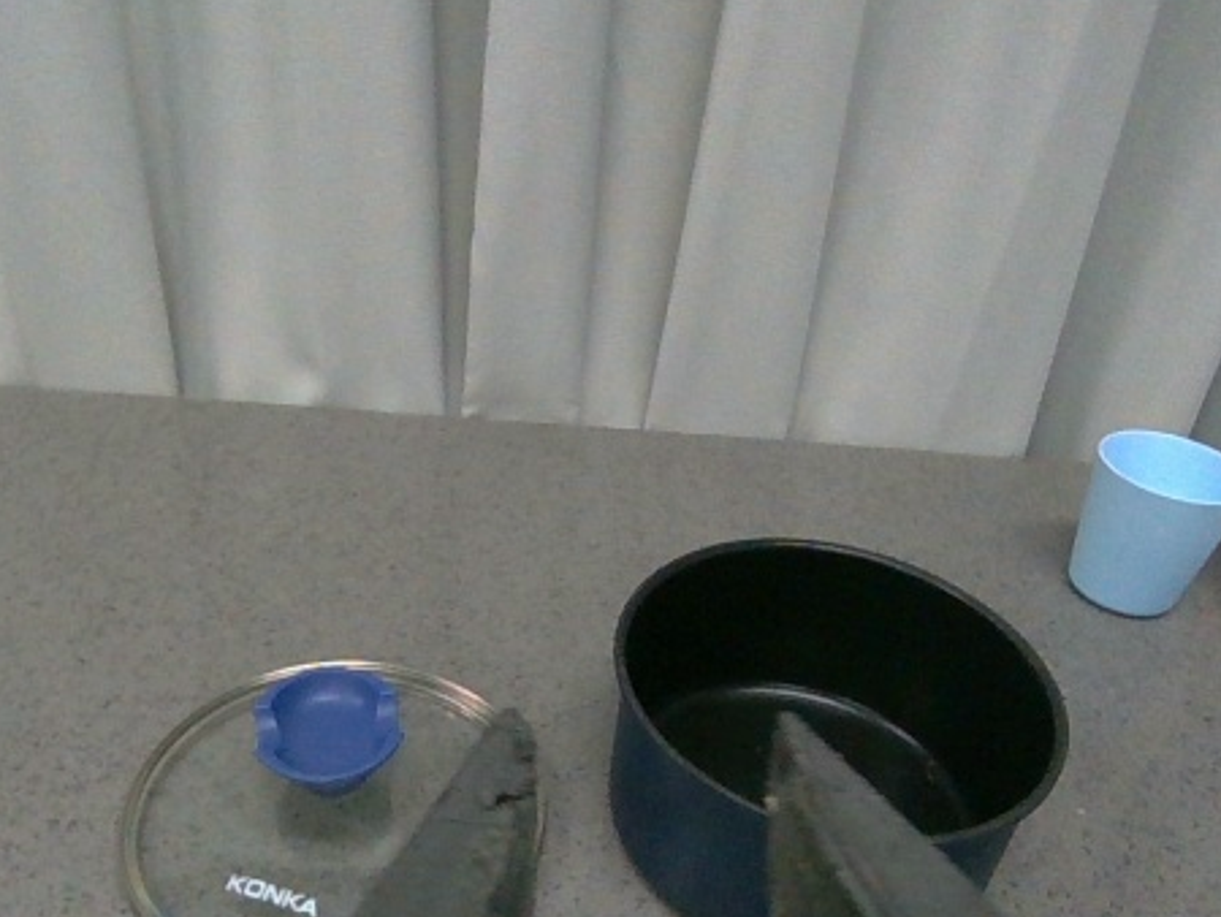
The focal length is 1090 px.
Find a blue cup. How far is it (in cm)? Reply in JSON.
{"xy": [1154, 538], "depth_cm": 56.0}
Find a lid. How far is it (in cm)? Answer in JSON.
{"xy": [250, 864], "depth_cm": 41.7}
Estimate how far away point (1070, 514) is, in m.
0.688
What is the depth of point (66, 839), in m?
0.423
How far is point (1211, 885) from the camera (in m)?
0.442
